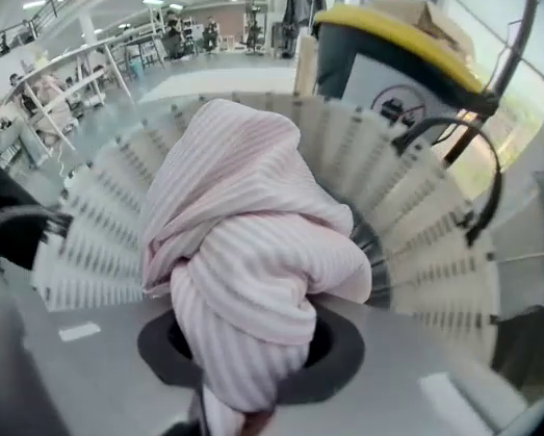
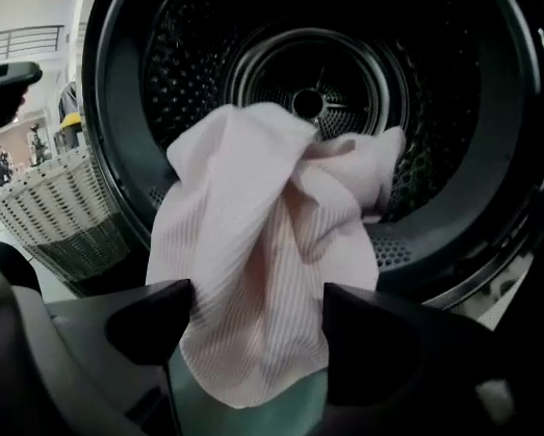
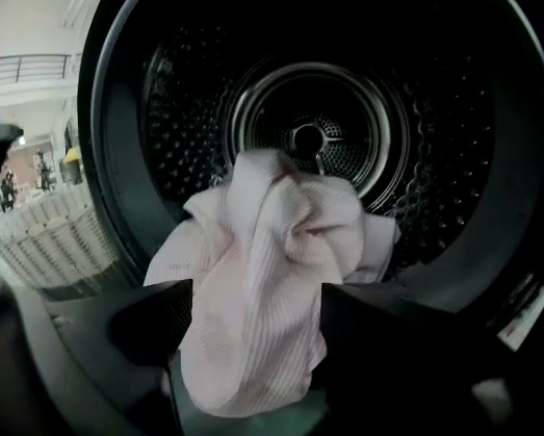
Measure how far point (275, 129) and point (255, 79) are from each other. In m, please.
0.157
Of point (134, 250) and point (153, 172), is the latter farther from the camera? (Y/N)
Y
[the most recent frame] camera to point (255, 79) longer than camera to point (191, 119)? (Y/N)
Y
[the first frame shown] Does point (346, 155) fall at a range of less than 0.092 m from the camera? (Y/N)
N
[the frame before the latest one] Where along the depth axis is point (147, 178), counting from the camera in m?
0.161
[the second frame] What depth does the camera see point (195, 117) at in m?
0.324
